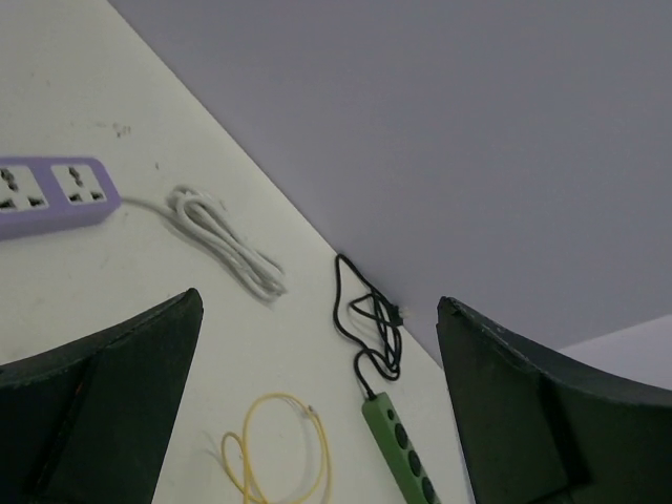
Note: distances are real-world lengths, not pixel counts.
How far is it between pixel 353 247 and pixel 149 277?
429 mm

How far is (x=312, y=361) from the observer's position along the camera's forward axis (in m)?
0.542

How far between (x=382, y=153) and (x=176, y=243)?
341 millimetres

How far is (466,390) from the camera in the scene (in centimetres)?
11.5

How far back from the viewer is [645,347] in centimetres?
84.7

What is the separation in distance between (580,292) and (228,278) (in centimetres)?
70.4

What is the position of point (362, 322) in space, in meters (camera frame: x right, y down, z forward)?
(0.050, 0.120, 0.725)

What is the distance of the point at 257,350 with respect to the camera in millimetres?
461

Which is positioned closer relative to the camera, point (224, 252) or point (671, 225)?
point (224, 252)

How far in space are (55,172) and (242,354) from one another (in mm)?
241

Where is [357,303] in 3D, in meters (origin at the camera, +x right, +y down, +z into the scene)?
(0.041, 0.088, 0.737)

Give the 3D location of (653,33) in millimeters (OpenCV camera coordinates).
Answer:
(393, -273, 502)

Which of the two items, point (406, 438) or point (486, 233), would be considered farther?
point (486, 233)

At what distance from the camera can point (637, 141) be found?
59.5 centimetres

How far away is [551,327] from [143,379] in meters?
0.949

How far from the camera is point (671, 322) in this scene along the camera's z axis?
0.847 meters

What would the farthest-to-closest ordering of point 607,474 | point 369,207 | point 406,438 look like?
point 369,207, point 406,438, point 607,474

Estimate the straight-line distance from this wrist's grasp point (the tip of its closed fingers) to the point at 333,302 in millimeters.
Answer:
519

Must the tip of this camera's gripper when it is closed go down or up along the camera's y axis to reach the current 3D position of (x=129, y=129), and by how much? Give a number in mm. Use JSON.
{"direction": "up", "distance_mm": 151}

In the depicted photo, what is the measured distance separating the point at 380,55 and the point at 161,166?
31.0 centimetres

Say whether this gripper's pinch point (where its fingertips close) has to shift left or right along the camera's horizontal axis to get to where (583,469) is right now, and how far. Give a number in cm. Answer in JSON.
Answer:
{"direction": "right", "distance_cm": 4.5}

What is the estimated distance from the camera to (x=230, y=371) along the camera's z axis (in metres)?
0.412

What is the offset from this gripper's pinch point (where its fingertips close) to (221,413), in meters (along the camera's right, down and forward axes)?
(-0.100, 0.130, 0.231)

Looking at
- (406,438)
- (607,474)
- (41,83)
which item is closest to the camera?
(607,474)

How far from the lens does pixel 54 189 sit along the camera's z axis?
0.976 feet

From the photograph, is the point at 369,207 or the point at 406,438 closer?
the point at 406,438

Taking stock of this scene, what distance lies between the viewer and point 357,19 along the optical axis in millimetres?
505
